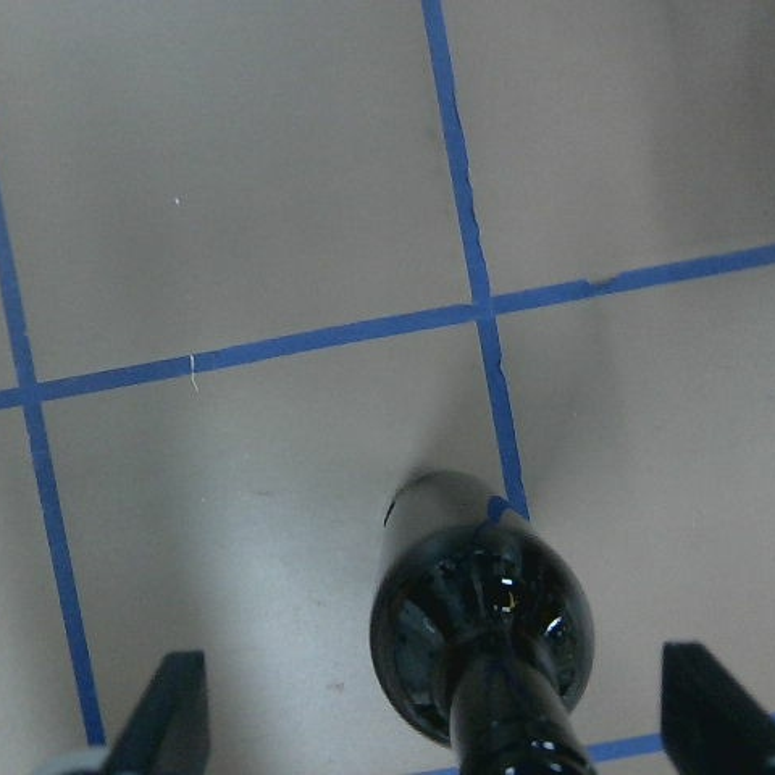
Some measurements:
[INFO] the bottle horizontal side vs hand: Right.
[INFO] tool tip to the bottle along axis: 0.055m.
